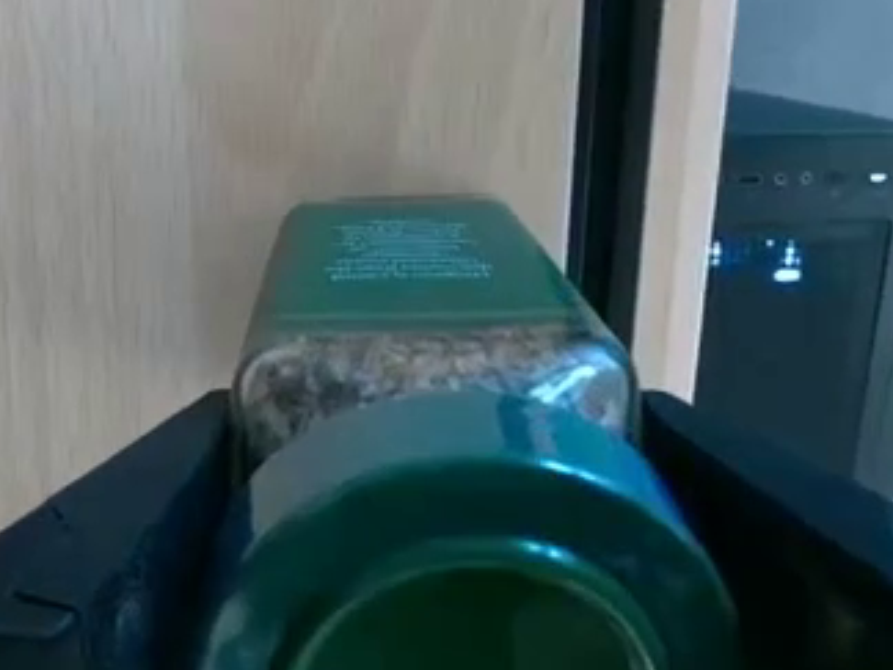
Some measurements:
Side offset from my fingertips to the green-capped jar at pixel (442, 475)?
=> Left 4 mm
